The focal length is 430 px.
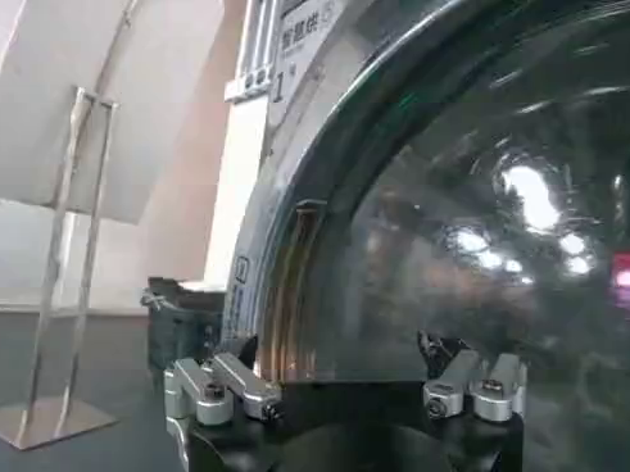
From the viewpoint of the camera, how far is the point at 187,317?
1.593 m

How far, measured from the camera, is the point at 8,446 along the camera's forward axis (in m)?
1.134

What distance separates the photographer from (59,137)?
1.285m

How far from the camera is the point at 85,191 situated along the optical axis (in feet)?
4.505

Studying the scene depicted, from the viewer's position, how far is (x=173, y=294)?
1.684 metres

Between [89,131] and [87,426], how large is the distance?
919 mm

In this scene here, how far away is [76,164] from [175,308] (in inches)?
23.69

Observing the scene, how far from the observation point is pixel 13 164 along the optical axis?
121.7cm

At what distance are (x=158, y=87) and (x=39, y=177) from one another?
1.572 feet

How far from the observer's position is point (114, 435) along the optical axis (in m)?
1.283

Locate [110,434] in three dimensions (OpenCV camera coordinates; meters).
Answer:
(-0.625, 0.606, 1.288)

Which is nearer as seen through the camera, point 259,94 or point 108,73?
point 108,73

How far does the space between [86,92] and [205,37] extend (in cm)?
47.6

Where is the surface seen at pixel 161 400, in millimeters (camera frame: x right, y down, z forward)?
(-600, 642, 1645)

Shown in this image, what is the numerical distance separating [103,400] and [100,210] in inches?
27.43

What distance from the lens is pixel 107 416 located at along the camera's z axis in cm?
141.0

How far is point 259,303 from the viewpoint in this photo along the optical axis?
0.347m

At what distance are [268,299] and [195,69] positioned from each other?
56.35 inches

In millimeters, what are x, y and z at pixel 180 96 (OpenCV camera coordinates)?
(-486, -500, 1544)
